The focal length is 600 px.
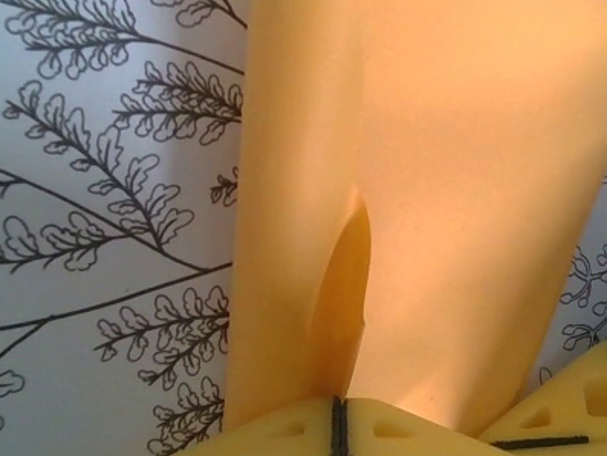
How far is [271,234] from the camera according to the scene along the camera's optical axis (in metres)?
0.085

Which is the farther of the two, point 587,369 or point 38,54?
point 587,369

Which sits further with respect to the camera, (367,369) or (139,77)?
(367,369)

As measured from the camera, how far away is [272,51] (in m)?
0.082

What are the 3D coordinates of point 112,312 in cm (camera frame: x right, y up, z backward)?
(-2.5, -1.1, -8.0)

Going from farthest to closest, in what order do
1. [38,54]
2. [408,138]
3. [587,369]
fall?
[587,369] > [408,138] > [38,54]

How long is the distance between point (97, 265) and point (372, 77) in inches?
1.85

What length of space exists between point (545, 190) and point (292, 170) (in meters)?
0.054

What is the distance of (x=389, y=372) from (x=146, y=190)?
0.051 m

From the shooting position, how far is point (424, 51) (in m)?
0.091

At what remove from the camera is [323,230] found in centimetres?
8.7

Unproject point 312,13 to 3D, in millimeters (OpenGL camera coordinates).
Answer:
(1, 30, -82)

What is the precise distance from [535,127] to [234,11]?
0.058m

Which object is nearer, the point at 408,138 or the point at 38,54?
the point at 38,54

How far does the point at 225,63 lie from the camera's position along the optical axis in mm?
82

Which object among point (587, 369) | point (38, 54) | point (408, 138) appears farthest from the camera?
point (587, 369)

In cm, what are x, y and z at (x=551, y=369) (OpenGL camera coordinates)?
(5.2, -3.0, -12.4)

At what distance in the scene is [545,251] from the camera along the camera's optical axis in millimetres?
114

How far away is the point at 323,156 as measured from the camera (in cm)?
8.5

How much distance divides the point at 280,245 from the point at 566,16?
0.068m

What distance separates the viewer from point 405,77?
0.297ft

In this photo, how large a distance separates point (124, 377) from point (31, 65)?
0.138 feet

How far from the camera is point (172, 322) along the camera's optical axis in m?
0.084
